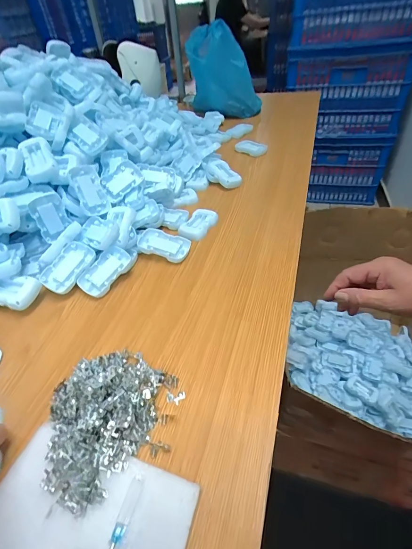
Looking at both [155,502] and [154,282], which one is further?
[154,282]

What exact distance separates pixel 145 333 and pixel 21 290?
20.3 cm

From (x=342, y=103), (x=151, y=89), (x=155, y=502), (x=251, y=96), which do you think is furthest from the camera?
(x=342, y=103)

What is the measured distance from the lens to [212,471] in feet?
0.969

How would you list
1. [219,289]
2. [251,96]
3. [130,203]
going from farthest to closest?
[251,96]
[130,203]
[219,289]

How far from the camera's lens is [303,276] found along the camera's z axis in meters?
1.209

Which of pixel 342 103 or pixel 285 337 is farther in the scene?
pixel 342 103

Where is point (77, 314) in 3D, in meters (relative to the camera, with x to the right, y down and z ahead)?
(-0.197, 0.061, 0.467)

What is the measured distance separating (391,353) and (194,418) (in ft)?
3.277

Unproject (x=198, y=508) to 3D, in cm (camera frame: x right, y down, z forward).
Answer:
(-0.7, 20.8, 27.5)

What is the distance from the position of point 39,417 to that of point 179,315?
21.1 cm

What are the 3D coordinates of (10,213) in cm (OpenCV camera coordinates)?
(-31.1, -9.7, 48.0)

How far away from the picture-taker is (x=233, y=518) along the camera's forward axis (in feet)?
0.886

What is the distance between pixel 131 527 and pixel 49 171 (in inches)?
20.14

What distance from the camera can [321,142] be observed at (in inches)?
63.23

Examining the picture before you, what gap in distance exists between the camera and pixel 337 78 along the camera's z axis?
4.200 feet

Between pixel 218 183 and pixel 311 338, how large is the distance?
27.57 inches

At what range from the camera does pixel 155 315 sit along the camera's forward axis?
45.7 cm

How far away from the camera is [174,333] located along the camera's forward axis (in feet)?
1.416

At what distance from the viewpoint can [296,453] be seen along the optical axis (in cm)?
75.8

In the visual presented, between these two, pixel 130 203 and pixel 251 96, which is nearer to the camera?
pixel 130 203

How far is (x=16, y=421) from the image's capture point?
361 mm

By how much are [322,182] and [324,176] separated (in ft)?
0.165
